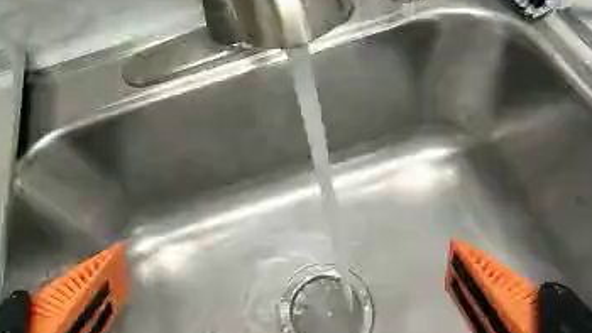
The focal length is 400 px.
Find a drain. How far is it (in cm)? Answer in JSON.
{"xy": [325, 323], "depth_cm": 47.7}
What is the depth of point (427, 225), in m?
0.514
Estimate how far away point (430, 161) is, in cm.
53.8
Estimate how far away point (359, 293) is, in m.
0.489
